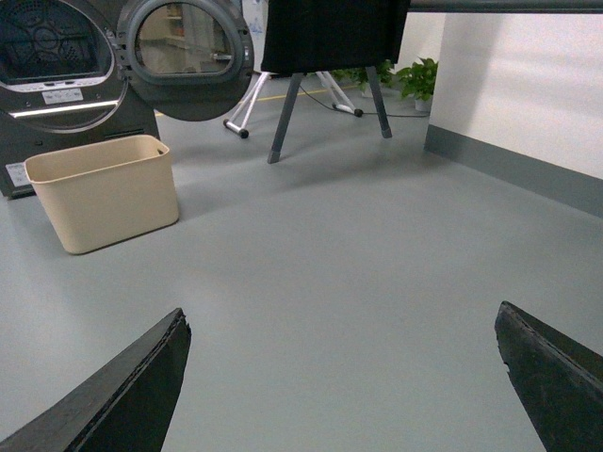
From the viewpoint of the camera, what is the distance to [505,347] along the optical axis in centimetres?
9.8

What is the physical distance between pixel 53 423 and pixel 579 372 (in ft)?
0.319

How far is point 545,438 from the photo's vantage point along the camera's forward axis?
8.5 centimetres

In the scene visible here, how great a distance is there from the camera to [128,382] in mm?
73

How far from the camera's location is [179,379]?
0.310 feet

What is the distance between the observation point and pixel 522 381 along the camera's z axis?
8.7cm

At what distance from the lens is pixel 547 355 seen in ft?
0.262

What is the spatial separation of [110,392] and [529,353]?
89mm

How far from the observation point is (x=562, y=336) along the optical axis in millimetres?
84

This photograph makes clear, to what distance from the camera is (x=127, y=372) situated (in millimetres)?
74

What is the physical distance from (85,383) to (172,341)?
0.021 metres

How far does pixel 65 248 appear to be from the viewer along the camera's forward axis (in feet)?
3.496

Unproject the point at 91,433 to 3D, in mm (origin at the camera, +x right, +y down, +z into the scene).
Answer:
(-35, 34, 62)

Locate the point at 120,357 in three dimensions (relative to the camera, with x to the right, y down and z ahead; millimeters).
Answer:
(-39, 27, 80)

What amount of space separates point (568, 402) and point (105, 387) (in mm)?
92

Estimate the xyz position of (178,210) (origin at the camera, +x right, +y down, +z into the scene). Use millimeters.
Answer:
(-412, -68, 1252)
